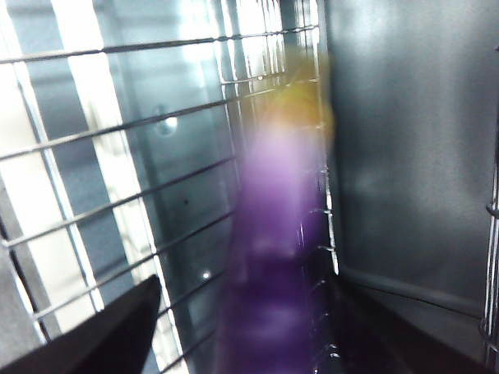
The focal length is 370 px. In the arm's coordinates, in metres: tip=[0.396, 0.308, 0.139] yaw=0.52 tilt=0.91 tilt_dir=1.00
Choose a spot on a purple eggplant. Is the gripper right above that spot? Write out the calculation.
Purple eggplant: pixel (273, 312)
Where the gripper would land: (92, 252)
Offset right in the picture: about 0.028 m
Offset up in the picture: about -0.017 m
Picture right, in the arm's axes = (cos(yaw), sin(yaw)) = (cos(0.52), sin(0.52)) = (0.868, 0.497)
Picture up, in the arm's axes = (-sin(yaw), cos(yaw)) = (-0.497, 0.868)
Move = offset right * picture right + offset up * picture up = 0.028 * (0.868, 0.497) + (-0.017) * (-0.497, 0.868) = (0.033, -0.001) m
Target = tip + move = (0.396, 0.308) + (0.033, -0.001) = (0.429, 0.307) m
Distance to move = sqrt(0.033^2 + (-0.001)^2) = 0.033 m
Lined up (within 0.02 m)? 0.033 >= 0.02, so no
